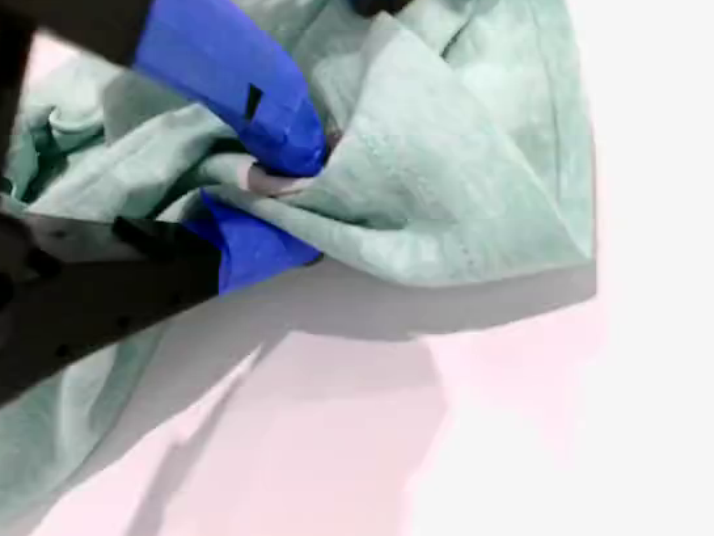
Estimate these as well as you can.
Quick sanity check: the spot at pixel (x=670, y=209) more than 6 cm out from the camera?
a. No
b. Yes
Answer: b
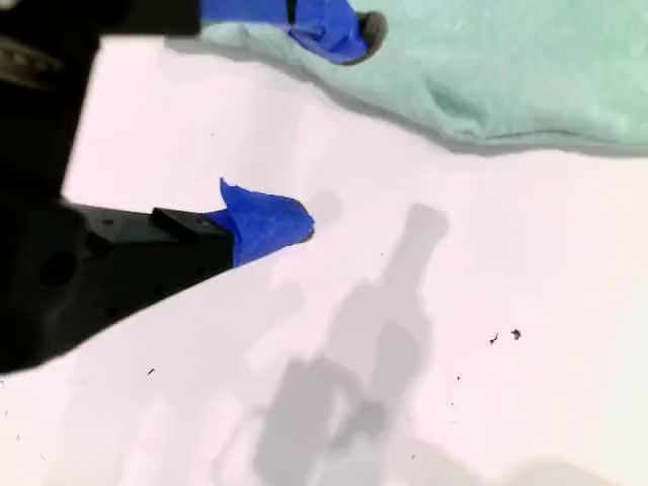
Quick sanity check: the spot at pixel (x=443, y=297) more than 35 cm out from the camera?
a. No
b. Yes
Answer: a
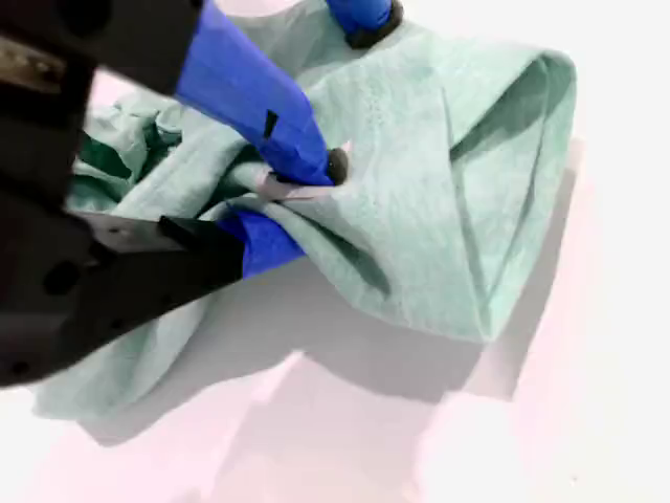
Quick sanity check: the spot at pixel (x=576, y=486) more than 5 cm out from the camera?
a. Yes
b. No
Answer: a
